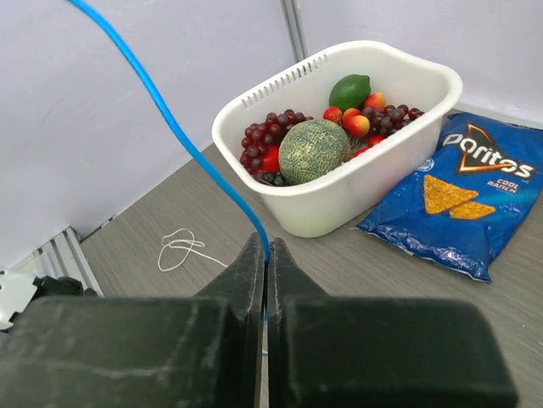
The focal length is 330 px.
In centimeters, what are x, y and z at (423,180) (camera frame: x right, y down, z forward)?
(22.8, -3.5, 50.1)

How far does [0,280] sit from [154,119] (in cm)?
45.6

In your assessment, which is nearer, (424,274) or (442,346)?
(442,346)

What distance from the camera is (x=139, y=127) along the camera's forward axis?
0.732m

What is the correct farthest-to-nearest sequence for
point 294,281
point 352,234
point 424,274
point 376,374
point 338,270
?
point 352,234 > point 338,270 > point 424,274 > point 294,281 > point 376,374

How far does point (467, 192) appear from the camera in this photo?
481 mm

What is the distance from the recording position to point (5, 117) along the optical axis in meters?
0.579

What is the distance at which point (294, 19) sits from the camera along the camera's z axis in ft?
2.741

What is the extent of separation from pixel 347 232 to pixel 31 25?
2.030ft

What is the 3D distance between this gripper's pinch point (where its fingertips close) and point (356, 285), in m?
0.350

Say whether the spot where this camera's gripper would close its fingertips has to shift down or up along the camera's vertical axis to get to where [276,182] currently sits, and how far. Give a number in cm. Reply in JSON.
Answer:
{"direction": "up", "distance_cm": 5.2}

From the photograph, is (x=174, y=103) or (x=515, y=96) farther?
(x=174, y=103)

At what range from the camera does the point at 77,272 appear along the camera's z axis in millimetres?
634

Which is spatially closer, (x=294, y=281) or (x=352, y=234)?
(x=294, y=281)

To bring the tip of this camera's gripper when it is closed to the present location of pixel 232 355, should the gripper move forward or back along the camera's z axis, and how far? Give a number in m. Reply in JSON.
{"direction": "back", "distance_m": 0.101}

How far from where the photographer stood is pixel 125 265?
613 mm

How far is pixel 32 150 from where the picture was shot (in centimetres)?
62.6

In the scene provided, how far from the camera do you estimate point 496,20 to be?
0.522m

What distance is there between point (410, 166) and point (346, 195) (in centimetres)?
11.8

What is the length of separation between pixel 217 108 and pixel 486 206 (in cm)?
62.3

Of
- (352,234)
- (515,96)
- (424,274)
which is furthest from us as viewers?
(515,96)

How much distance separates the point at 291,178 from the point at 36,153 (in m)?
0.497

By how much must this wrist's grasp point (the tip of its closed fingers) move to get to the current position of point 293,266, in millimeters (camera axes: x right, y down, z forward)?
(9, 2, -43)

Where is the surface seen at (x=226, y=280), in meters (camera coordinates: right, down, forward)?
(-0.013, 0.021, 0.092)

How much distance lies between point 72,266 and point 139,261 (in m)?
0.155

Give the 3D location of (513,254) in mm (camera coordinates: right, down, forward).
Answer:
(314, 66, 429)

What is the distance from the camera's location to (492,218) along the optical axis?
447mm
